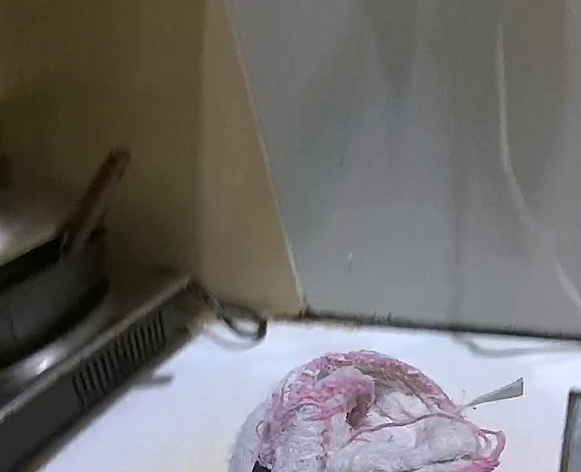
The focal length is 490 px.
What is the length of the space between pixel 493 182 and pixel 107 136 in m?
0.480

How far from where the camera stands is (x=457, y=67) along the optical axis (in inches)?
15.59

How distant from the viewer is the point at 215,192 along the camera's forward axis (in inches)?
22.83

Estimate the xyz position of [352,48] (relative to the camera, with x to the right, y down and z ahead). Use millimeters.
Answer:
(55, -177, 436)

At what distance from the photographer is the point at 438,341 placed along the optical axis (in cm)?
47.9

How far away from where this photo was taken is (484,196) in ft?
1.400

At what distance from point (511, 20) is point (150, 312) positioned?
1.526 feet

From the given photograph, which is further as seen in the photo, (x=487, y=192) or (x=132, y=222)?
(x=132, y=222)

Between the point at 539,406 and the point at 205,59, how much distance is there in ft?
1.550

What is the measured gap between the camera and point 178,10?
1.657ft

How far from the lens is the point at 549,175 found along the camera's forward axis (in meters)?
0.389

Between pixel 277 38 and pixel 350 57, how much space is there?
7.8 centimetres

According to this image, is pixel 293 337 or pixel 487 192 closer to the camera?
pixel 487 192

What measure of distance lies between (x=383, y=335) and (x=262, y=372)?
0.135 m

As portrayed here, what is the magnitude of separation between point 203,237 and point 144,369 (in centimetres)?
17.9

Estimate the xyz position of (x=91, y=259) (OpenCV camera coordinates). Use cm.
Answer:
(-21.2, 1.9, 50.2)

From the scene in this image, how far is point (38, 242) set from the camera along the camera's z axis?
410mm

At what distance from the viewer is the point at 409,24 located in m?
0.401

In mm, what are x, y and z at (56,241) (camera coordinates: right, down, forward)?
(-219, -3, 431)

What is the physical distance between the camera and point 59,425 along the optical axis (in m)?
0.448

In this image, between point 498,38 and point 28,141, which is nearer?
point 498,38

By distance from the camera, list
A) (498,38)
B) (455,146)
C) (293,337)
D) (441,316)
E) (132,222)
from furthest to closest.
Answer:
(132,222)
(293,337)
(441,316)
(455,146)
(498,38)

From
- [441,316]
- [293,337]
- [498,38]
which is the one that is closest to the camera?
[498,38]
